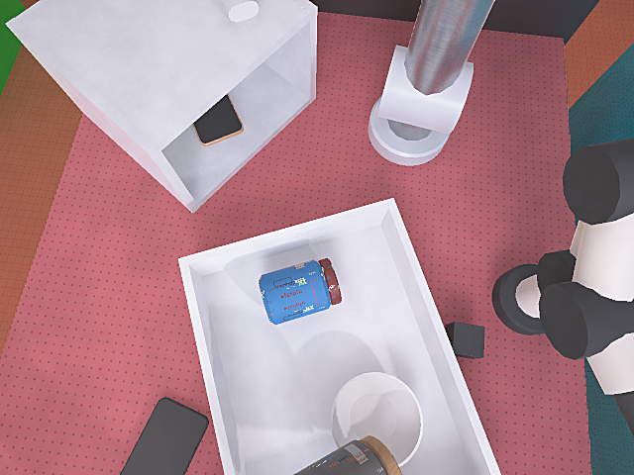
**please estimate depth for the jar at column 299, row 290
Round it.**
55 centimetres

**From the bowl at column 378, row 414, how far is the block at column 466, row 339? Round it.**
15 centimetres

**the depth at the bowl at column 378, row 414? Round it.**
56 centimetres

